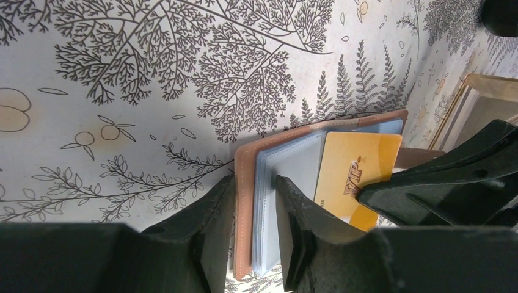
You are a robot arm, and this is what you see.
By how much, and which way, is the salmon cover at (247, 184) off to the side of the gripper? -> left: 5 millimeters
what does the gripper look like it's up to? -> handling an orange-yellow card
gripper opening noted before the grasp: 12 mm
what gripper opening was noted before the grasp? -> the gripper opening noted before the grasp was 12 mm.
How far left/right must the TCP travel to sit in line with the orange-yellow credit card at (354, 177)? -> right: 72 millimeters
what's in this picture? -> dark gripper fingers are around a salmon-edged, pale blue-grey item and an orange-yellow card, over a pale surface printed with leafy branches.
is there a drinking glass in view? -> no, there isn't one
